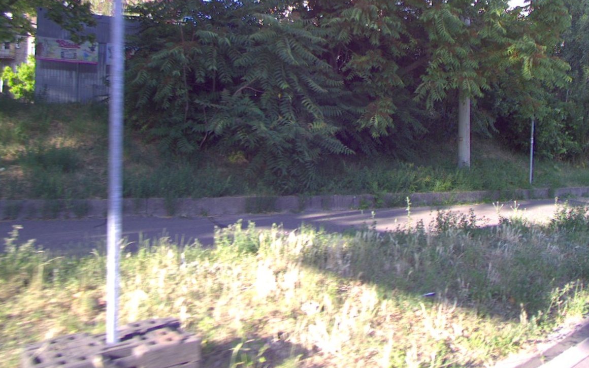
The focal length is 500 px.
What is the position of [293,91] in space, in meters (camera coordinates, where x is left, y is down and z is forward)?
(0.03, -1.87, 10.47)

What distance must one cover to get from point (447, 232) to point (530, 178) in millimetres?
9033

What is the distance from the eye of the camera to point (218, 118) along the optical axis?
389 inches

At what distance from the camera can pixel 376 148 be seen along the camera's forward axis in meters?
13.8

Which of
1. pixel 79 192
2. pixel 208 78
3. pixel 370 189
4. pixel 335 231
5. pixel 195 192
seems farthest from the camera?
pixel 208 78

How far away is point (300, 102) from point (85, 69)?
729cm

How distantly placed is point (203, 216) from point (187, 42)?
147 inches

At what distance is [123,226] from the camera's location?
7829mm

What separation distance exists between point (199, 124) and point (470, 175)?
6.99 m

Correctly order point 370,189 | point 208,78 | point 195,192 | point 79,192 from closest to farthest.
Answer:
point 79,192, point 195,192, point 370,189, point 208,78

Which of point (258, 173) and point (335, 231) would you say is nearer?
point (335, 231)

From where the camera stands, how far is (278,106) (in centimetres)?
1049

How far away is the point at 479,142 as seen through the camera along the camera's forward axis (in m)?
18.7

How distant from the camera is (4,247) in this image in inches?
239

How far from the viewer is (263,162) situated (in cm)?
1050

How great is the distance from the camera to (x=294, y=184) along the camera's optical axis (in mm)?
10210

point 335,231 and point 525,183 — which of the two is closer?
point 335,231

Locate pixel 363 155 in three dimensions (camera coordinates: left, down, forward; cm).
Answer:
(-194, -78, 1423)

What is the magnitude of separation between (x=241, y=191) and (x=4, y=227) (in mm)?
4213

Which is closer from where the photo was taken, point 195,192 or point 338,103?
point 195,192

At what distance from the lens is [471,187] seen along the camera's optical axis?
1255cm

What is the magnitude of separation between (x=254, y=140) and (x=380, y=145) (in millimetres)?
6025

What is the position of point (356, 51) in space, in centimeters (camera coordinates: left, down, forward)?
(-155, -321, 1251)
